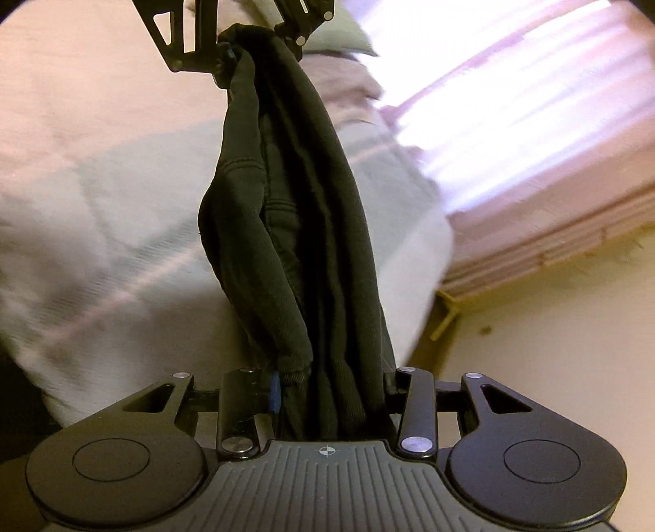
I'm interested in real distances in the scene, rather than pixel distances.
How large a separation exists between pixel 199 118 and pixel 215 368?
57.9 centimetres

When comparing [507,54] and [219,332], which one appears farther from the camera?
[507,54]

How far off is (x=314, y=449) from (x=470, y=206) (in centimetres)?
195.8

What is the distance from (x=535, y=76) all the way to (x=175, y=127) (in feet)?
5.54

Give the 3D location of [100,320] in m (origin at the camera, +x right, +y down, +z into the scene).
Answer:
(-0.353, 0.056, 0.362)

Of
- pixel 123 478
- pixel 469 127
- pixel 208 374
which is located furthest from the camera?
pixel 469 127

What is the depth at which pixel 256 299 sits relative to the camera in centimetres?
10.2

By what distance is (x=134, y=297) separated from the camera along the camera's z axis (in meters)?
0.41

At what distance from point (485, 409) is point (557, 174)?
1.92 meters

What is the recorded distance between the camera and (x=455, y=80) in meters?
1.31

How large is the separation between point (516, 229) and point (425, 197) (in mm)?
809

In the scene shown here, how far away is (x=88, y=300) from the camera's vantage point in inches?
14.05

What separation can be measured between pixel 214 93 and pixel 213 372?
27.99 inches

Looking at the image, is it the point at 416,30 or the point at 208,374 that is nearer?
the point at 208,374

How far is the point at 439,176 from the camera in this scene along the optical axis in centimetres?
172.2

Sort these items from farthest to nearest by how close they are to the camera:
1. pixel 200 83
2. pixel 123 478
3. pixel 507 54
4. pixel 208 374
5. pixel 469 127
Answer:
pixel 469 127 > pixel 507 54 > pixel 200 83 > pixel 208 374 > pixel 123 478

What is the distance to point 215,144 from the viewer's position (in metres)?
0.62

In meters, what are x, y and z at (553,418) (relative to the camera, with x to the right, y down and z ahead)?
(0.056, 0.034, 0.056)

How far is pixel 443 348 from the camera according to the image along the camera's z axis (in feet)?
6.78

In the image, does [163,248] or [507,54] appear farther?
[507,54]

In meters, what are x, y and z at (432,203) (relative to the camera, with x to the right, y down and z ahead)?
(0.455, -0.363, 1.294)

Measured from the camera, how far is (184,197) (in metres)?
0.54

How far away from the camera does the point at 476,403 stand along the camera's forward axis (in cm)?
7.1
